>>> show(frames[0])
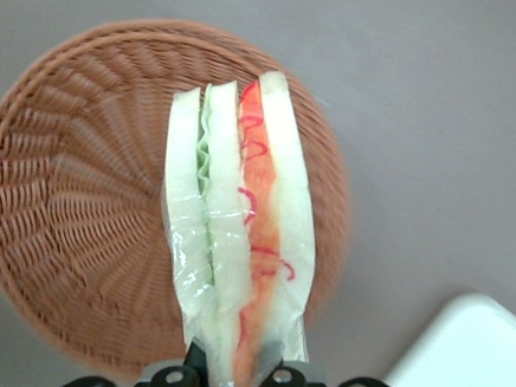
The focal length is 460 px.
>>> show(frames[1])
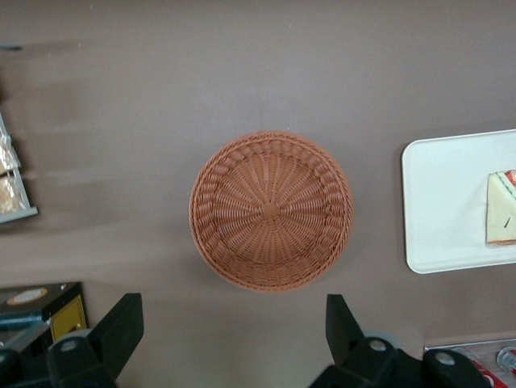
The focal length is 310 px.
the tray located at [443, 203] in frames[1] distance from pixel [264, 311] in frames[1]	0.421 meters.
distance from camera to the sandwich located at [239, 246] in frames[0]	0.135 meters.
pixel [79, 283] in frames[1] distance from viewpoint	0.629 meters.
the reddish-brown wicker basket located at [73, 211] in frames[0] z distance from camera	0.405 meters.
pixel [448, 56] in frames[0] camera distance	0.387 meters.
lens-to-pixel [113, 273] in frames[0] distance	0.412 meters.
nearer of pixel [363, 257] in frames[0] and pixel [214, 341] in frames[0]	Pixel [214, 341] in frames[0].
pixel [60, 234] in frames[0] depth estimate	0.411 meters.
